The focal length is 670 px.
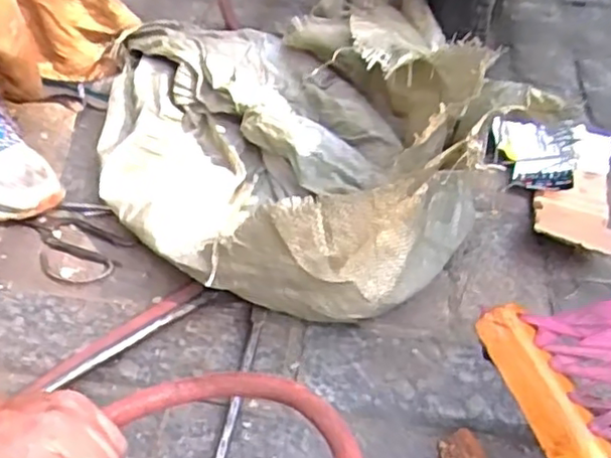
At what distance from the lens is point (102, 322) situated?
0.67 meters

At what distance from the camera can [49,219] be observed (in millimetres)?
777

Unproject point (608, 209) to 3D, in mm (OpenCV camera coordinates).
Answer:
(363, -23, 820)

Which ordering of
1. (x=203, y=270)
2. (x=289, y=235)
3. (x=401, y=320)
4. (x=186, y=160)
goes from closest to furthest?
(x=289, y=235), (x=203, y=270), (x=401, y=320), (x=186, y=160)

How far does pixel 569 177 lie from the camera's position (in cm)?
82.4

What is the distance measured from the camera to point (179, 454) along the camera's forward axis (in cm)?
57.0

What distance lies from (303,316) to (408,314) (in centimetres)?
11.0

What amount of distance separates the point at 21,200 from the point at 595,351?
1.968 ft

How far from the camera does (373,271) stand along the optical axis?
0.63 meters

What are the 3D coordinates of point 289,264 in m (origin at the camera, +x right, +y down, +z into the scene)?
(-0.013, 0.029, 0.552)

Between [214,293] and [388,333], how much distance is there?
17.8 cm

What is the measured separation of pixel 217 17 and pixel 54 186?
54.2 centimetres

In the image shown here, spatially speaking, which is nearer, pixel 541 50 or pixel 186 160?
pixel 186 160

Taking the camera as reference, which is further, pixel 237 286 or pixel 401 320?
pixel 401 320

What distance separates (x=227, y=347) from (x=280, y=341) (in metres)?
0.05

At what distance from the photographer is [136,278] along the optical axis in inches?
28.40

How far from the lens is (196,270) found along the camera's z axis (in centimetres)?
62.1

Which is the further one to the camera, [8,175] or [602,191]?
[602,191]

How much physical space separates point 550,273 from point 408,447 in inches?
11.32

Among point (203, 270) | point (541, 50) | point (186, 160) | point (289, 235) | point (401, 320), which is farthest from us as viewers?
point (541, 50)

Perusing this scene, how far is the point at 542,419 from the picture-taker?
402mm

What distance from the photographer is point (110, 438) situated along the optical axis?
1.327 feet

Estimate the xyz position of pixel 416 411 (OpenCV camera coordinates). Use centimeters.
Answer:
(10.0, 16.4, 61.3)
